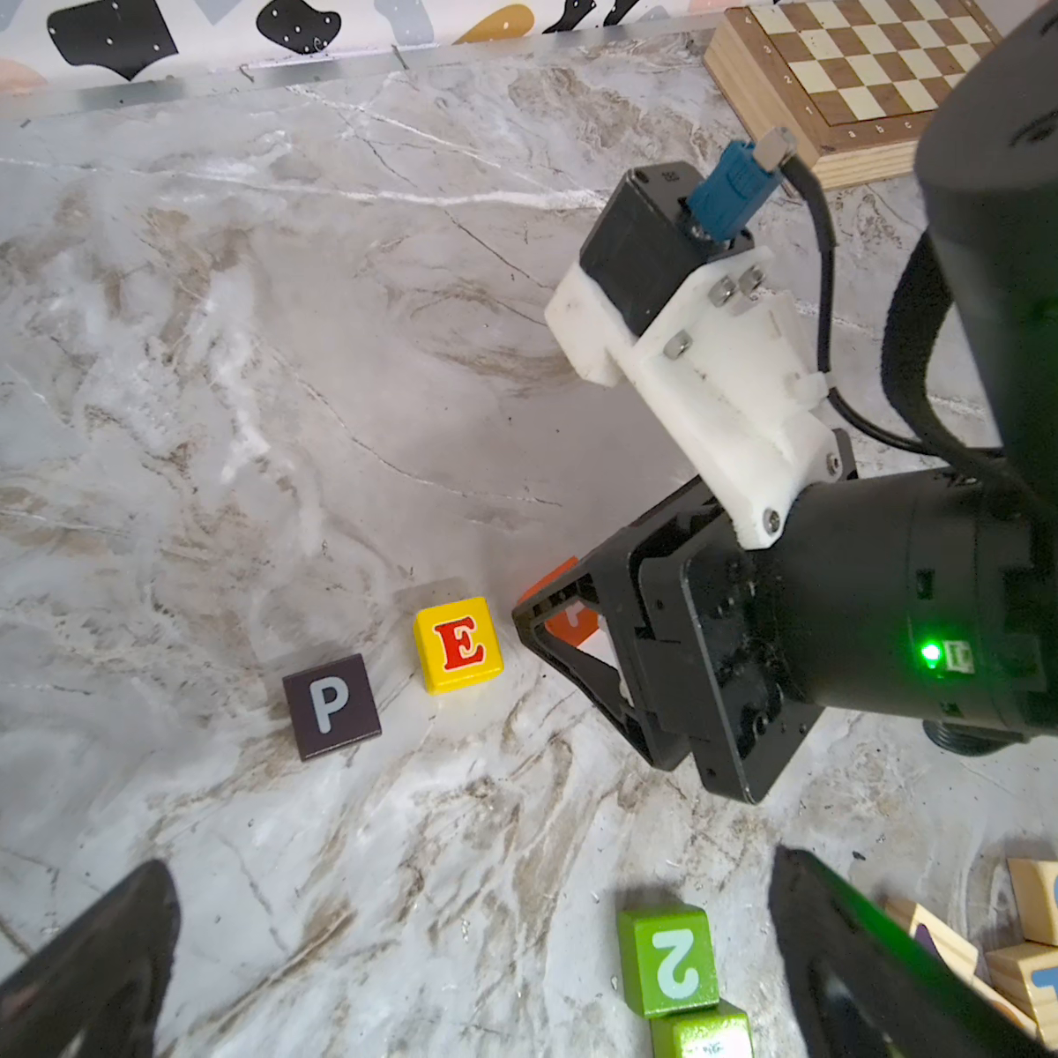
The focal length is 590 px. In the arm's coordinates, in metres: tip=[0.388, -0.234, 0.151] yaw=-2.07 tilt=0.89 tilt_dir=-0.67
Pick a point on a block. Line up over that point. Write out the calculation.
Block: pixel (663, 938)
Spot straight below the gripper: (405, 848)
Gap right in the image ≈ 0.093 m
Gap up in the image ≈ -0.028 m
Image right, in the arm's axes = (cos(yaw), sin(yaw)) = (cos(-2.07), sin(-2.07)) = (-0.479, -0.878)
Image up, in the arm's axes = (-sin(yaw), cos(yaw)) = (0.878, -0.479)
Move = gap right × image right + gap up × image up = 0.093 × (-0.479, -0.878) + (-0.028) × (0.878, -0.479) = (-0.069, -0.068) m
Goal = tip + move = (0.388, -0.234) + (-0.069, -0.068) = (0.319, -0.302) m
Length of the move = √((-0.069)² + (-0.068)²) = 0.097 m
Already lined up (within 0.02 m)? 0.097 ≥ 0.02, so no
